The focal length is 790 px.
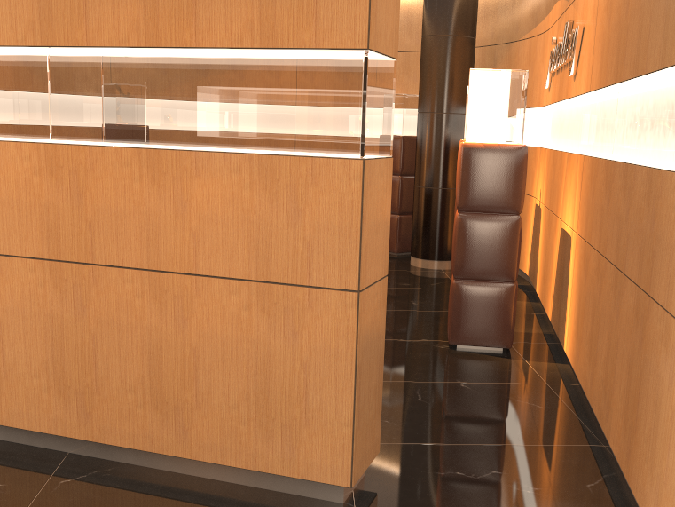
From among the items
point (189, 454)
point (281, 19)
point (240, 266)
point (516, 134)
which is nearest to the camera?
point (281, 19)

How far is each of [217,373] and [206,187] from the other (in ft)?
2.58

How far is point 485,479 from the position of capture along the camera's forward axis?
357cm

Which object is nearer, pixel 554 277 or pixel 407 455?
pixel 407 455

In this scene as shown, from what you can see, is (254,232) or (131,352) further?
(131,352)

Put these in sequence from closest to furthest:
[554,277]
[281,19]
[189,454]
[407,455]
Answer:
[281,19]
[189,454]
[407,455]
[554,277]

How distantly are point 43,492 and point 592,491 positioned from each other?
7.87ft

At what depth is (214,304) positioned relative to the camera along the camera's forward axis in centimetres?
331

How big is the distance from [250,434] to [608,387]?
5.94 feet

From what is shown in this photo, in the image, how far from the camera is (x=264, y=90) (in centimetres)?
311

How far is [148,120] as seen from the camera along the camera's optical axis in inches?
130

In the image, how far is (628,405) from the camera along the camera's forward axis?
135 inches

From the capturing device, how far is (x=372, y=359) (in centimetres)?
335

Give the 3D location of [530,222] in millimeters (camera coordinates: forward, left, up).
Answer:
(8268, -2043, 328)

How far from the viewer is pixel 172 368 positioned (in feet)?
11.2

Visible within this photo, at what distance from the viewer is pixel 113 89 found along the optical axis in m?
3.34

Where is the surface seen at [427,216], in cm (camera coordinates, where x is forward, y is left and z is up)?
(903, -103, 43)

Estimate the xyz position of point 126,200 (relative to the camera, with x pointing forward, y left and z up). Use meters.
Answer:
(3.38, 0.90, 0.23)

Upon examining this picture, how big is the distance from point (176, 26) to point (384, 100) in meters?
0.88

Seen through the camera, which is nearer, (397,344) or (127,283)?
(127,283)

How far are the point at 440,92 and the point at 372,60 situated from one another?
5959 mm

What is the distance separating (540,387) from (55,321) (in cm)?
293

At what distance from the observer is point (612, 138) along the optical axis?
4231 millimetres
